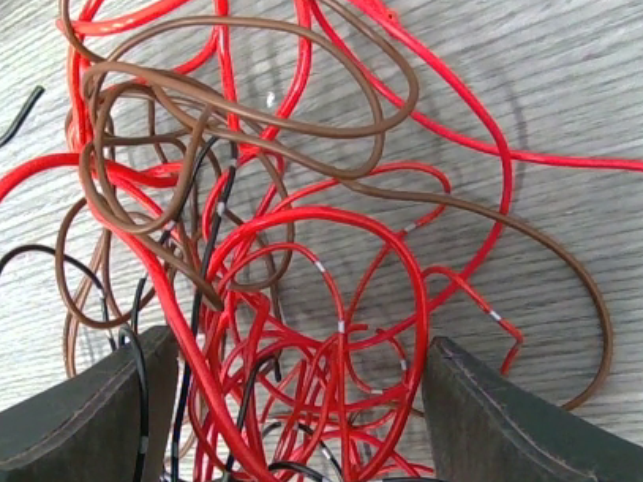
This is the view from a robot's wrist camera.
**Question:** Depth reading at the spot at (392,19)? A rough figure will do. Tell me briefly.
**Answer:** It's 144 millimeters away.

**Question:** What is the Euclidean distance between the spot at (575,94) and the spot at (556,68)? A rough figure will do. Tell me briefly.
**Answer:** Just about 7 millimeters.

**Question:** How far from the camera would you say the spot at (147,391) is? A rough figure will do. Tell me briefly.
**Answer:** Around 121 millimeters.

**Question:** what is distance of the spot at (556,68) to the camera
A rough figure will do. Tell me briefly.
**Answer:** It's roughly 134 millimeters from the lens.

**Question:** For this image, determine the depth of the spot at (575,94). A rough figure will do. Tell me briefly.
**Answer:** I'd estimate 133 millimeters.

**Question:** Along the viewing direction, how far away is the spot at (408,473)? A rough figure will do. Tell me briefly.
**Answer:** It's 154 millimeters away.

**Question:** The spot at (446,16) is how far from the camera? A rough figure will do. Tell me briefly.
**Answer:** Around 144 millimeters.

